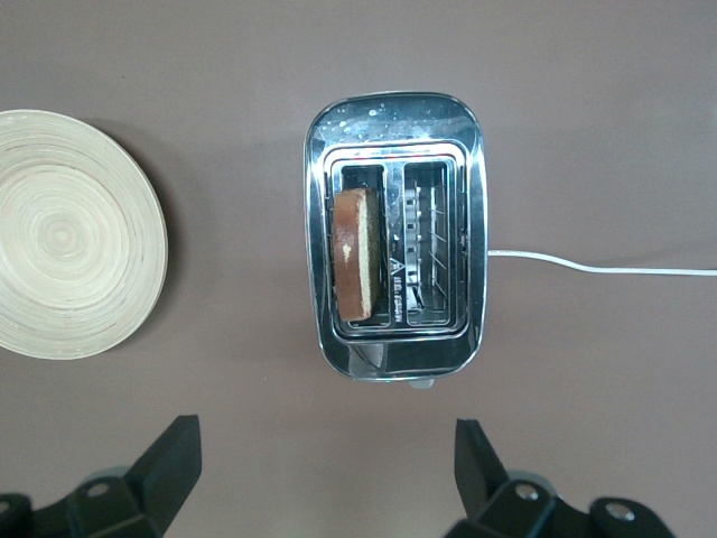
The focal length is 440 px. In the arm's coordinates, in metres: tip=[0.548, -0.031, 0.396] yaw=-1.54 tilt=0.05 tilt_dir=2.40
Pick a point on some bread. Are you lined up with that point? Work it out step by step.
Bread: pixel (356, 235)
Going straight down, the gripper lands at: (353, 313)
Gap right in the picture ≈ 0.004 m
Gap up in the picture ≈ 0.060 m
Picture right, in the arm's axes = (cos(yaw), sin(yaw)) = (cos(-1.54), sin(-1.54)) = (0.031, -1.000)
Picture up, in the arm's axes = (-sin(yaw), cos(yaw)) = (1.000, 0.031)
Move = gap right × picture right + gap up × picture up = 0.004 × (0.031, -1.000) + 0.060 × (1.000, 0.031) = (0.060, -0.002) m
Target = tip + move = (0.548, -0.031) + (0.060, -0.002) = (0.608, -0.033) m
Distance to move = √(0.060² + (-0.002)²) = 0.060 m
Lined up (within 0.02 m)? 0.060 ≥ 0.02, so no
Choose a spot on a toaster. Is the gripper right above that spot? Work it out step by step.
Toaster: pixel (404, 146)
Going straight down, the gripper lands at: (353, 313)
Gap right in the picture ≈ 0.043 m
Gap up in the picture ≈ 0.130 m
Picture right, in the arm's axes = (cos(yaw), sin(yaw)) = (cos(-1.54), sin(-1.54)) = (0.031, -1.000)
Picture up, in the arm's axes = (-sin(yaw), cos(yaw)) = (1.000, 0.031)
Move = gap right × picture right + gap up × picture up = 0.043 × (0.031, -1.000) + 0.130 × (1.000, 0.031) = (0.131, -0.039) m
Target = tip + move = (0.548, -0.031) + (0.131, -0.039) = (0.679, -0.070) m
Distance to move = √(0.131² + (-0.039)²) = 0.137 m
Lined up (within 0.02 m)? 0.137 ≥ 0.02, so no
